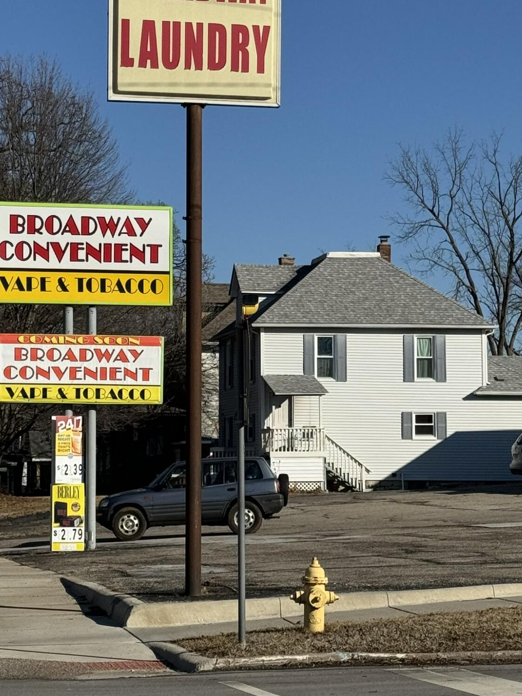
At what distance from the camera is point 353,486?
46.3 meters

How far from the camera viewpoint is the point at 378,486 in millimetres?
48175

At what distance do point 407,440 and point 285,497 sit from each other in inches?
874

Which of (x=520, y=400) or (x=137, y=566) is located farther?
(x=520, y=400)

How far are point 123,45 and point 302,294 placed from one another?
3384 centimetres

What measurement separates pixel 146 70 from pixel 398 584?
7398 millimetres

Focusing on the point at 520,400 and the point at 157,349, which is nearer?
the point at 157,349

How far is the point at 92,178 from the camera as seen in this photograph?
4638 cm

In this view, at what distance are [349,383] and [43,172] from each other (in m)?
14.3

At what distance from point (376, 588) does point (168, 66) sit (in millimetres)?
7150

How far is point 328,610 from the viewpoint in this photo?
14.0m

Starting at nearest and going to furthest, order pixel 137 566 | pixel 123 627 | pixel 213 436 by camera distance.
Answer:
1. pixel 123 627
2. pixel 137 566
3. pixel 213 436

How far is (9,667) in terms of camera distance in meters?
11.6

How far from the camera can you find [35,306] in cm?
4440

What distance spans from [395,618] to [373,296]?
3695 cm

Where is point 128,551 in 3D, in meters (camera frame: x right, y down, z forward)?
(-2.49, 3.84, 23.20)

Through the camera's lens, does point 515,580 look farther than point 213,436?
No

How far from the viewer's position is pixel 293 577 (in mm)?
17167

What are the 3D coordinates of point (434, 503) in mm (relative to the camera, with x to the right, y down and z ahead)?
(4823, 4335, 34391)

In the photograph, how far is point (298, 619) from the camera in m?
13.7

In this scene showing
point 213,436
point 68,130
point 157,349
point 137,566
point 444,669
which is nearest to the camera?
point 444,669

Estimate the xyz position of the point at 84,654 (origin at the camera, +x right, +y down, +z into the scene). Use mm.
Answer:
(-1743, 3019, 12185)

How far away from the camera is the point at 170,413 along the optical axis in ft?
194
